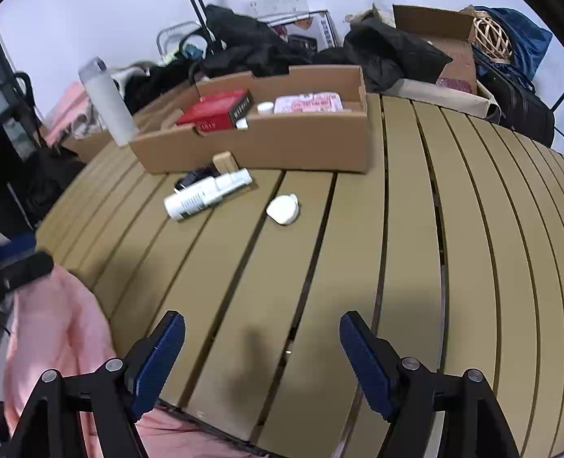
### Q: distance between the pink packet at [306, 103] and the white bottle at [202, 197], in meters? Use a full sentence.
The white bottle at [202, 197] lies at a distance from the pink packet at [306, 103] of about 0.231 m.

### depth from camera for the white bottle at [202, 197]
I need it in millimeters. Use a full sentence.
The camera is separated from the white bottle at [202, 197] by 254 mm.

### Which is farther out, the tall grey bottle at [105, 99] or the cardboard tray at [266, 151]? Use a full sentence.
Of the tall grey bottle at [105, 99] and the cardboard tray at [266, 151], the one with the larger depth is the tall grey bottle.

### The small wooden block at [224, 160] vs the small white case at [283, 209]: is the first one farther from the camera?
yes

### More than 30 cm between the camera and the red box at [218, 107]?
yes

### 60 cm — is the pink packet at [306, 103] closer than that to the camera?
yes

